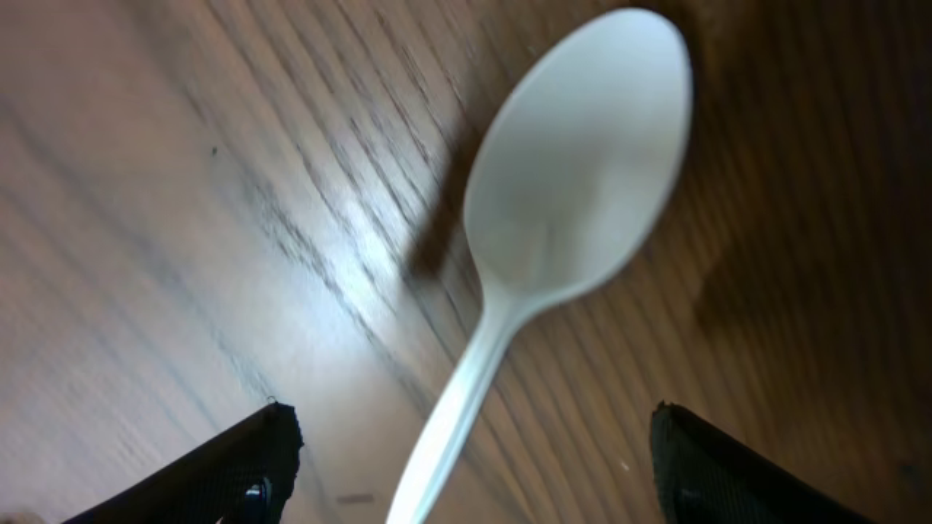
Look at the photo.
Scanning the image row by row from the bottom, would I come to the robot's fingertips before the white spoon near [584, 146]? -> Yes.
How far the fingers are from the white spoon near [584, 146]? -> 2.5 inches in a straight line.
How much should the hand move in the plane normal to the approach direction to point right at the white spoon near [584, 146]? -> Shift 1.0 inches to the right and 2.0 inches up.
